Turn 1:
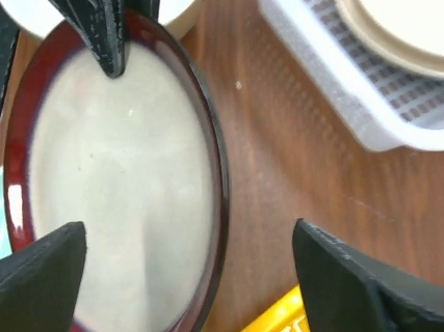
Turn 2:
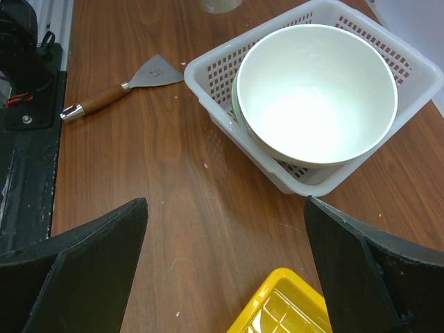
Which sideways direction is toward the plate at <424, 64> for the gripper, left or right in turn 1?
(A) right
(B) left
(A)

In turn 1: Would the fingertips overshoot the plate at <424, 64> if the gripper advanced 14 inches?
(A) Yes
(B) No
(A)

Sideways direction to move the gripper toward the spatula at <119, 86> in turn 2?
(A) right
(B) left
(B)

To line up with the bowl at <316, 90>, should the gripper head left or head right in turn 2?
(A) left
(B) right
(B)

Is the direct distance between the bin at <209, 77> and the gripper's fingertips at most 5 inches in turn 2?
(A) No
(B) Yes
(A)

